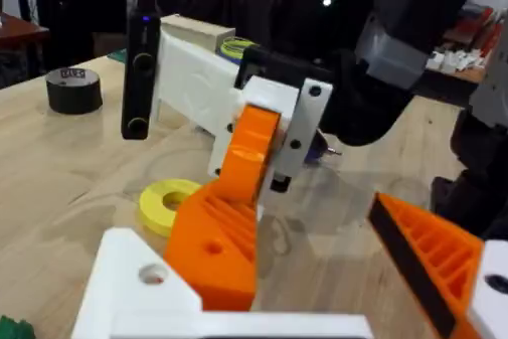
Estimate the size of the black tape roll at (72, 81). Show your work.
Actual span ≈ 8.0 cm
Opposite edges: (48, 94), (99, 87)
Apparent span = √((99 - 48)² + (94 - 87)²) = 51 px
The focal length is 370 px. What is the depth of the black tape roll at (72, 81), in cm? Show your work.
Depth = focal length × actual span / apparent span = 370 × 8.0 / 51 = 58.0 cm
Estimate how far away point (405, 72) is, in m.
0.309
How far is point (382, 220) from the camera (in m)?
0.186
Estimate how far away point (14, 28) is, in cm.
128.3
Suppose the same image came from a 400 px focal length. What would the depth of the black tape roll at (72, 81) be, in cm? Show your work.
Depth = focal length × actual span / apparent span = 400 × 8.0 / 51 = 62.7 cm
